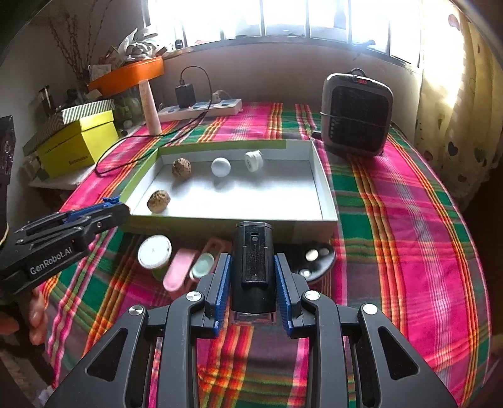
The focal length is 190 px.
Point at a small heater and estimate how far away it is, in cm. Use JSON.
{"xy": [357, 105], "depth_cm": 22.6}
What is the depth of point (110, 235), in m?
0.206
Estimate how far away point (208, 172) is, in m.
0.271
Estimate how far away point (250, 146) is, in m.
0.266
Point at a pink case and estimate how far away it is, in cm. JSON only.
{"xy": [173, 281], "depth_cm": 13.9}
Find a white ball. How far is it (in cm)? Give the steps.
Location: (220, 166)
Endpoints: (221, 157), (221, 177)
Apparent size = 177 - 157 = 20 px
True size ≈ 2.6 cm
Depth = focal length · true size / apparent size = 190 · 2.6 / 20 = 24.7 cm
